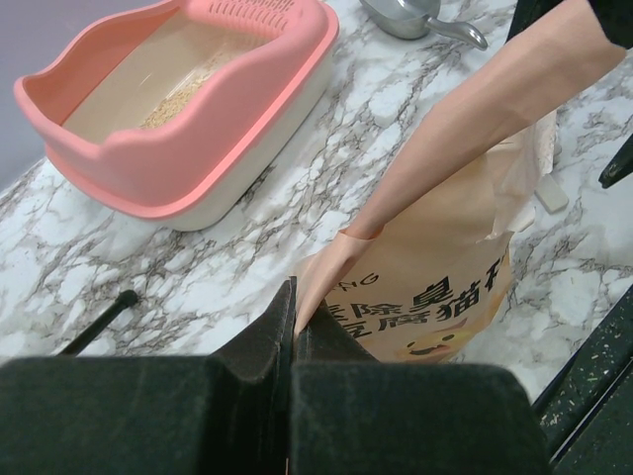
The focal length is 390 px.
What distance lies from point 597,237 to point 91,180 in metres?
0.525

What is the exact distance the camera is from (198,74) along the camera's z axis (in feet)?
2.010

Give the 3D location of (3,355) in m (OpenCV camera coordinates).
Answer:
(-0.384, 0.138, 0.466)

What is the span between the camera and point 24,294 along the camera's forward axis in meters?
0.501

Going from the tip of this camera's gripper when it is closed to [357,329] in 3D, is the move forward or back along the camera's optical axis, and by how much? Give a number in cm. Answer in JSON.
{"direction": "forward", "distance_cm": 2.5}

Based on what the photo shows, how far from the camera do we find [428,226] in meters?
0.135

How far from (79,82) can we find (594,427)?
66.6 cm

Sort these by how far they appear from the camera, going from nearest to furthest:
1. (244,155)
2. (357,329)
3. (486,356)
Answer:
(357,329) < (486,356) < (244,155)

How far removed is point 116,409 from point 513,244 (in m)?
0.415

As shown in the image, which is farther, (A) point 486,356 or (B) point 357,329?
(A) point 486,356

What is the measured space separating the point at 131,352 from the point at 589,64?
47.0cm

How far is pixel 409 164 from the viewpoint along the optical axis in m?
0.088

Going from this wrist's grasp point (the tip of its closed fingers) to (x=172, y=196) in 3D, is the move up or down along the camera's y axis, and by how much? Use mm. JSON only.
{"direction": "up", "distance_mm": 65}

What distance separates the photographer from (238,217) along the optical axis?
0.477 meters

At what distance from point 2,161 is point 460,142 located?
73.0 centimetres

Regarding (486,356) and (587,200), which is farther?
(587,200)

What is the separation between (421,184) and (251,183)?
1.365 feet

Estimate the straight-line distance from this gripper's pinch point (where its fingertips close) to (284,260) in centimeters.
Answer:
29.0

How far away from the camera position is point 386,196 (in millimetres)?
93

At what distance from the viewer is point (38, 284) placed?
502 millimetres

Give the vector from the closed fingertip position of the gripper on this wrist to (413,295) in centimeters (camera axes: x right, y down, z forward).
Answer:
(4.6, 0.3, 1.2)

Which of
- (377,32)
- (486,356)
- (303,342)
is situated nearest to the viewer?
(303,342)

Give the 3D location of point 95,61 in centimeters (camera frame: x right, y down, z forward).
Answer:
(-29.1, -23.5, 49.9)

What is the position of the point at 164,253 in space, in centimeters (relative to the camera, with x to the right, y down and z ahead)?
(-19.1, 1.4, 47.8)

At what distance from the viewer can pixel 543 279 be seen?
368 millimetres

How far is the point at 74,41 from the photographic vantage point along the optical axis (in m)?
0.461
